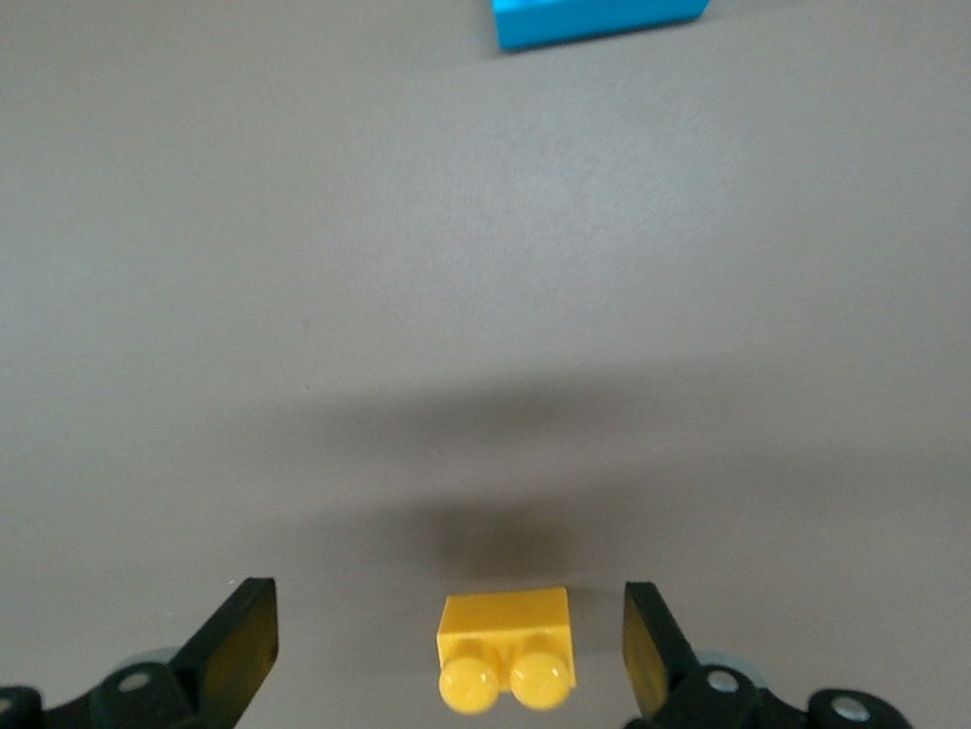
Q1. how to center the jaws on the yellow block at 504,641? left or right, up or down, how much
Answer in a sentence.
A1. Aiming the tool tip at the yellow block at 504,641 without moving forward requires 1.7cm right and 6.9cm down.

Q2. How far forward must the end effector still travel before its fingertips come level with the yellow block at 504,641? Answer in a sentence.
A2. In the pointing direction, the distance still to close between the jaws and the yellow block at 504,641 is 9.6cm.

